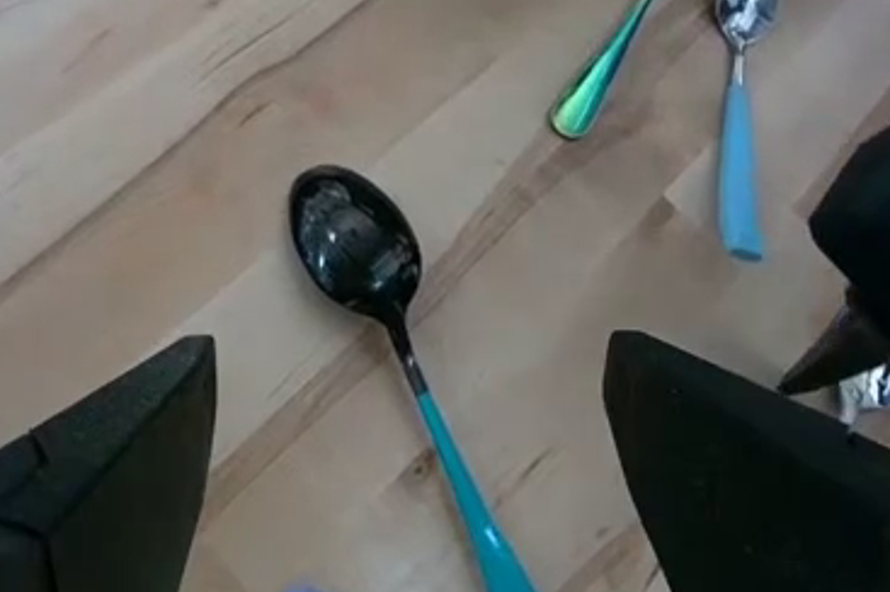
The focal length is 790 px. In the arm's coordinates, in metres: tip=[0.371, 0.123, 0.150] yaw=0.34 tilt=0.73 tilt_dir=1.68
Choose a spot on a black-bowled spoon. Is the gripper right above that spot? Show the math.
Black-bowled spoon: pixel (396, 331)
Where the gripper would land: (278, 458)
Offset right in the picture ≈ 0.038 m
Offset up in the picture ≈ 0.041 m
Picture right, in the arm's axes = (cos(yaw), sin(yaw)) = (cos(0.34), sin(0.34)) = (0.943, 0.333)
Picture up, in the arm's axes = (-sin(yaw), cos(yaw)) = (-0.333, 0.943)
Move = offset right × picture right + offset up × picture up = 0.038 × (0.943, 0.333) + 0.041 × (-0.333, 0.943) = (0.022, 0.051) m
Target = tip + move = (0.371, 0.123) + (0.022, 0.051) = (0.393, 0.174) m
Length of the move = √(0.022² + 0.051²) = 0.056 m
Lined up (within 0.02 m)? 0.056 ≥ 0.02, so no
